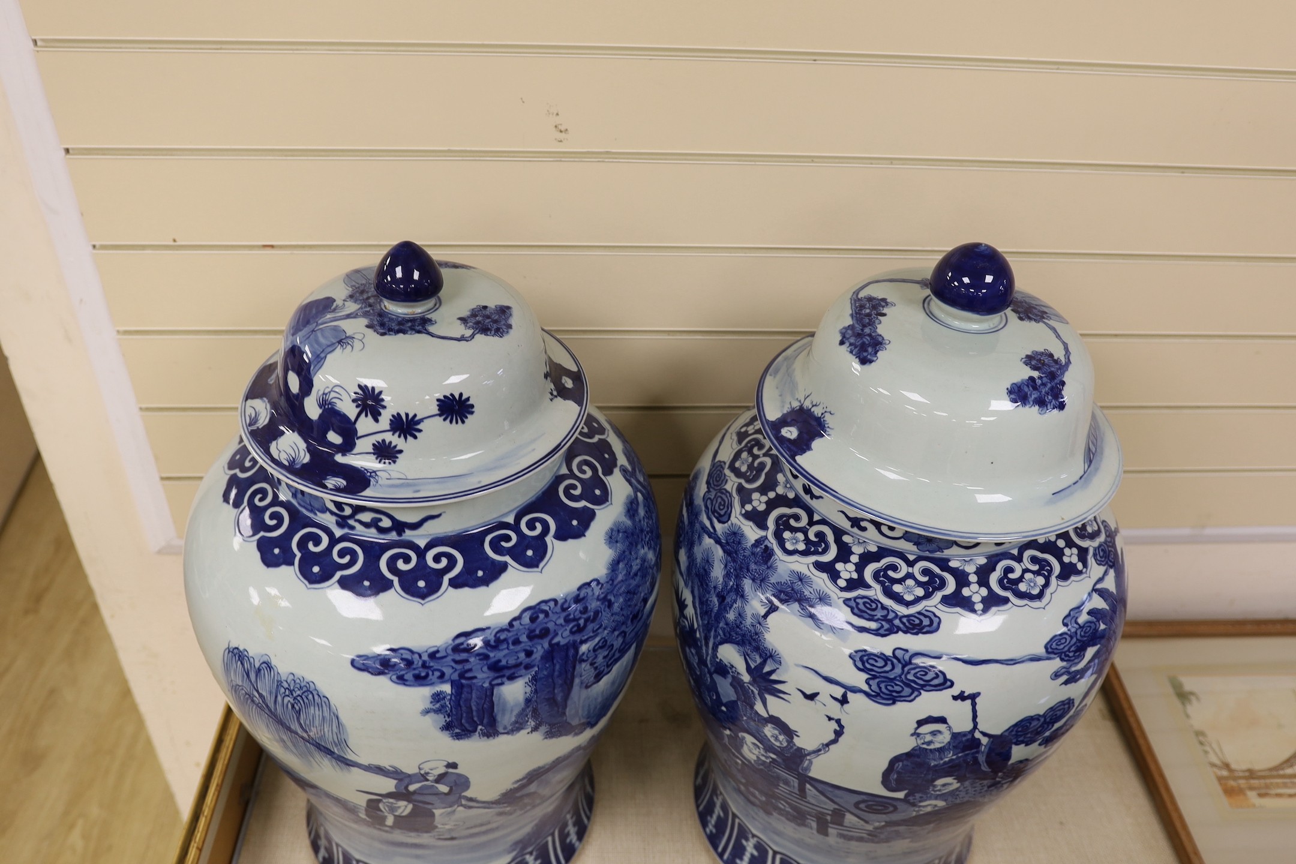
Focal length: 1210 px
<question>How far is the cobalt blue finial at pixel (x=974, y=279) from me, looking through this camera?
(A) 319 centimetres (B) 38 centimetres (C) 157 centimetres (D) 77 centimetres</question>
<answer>D</answer>
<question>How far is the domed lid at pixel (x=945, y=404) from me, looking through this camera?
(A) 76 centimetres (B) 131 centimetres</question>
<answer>A</answer>
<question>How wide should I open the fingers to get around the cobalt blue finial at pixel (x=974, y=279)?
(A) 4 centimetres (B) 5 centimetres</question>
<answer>B</answer>
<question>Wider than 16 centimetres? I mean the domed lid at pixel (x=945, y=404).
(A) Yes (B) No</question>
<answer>A</answer>
